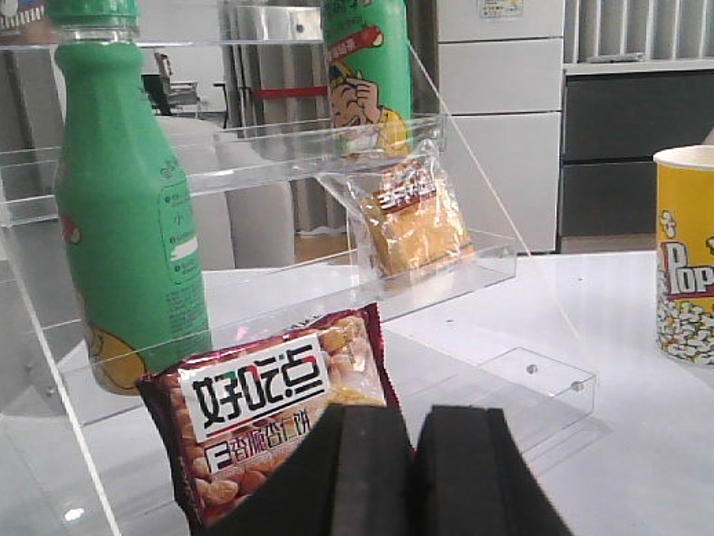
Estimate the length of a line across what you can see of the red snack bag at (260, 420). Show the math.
Physical span ≈ 13.4 cm
Opposite edges: (167, 452), (387, 378)
Span in the image = √((387 - 167)² + (452 - 378)²) = 232 px
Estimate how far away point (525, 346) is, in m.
0.662
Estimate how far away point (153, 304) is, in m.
0.359
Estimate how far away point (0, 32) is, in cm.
37.9
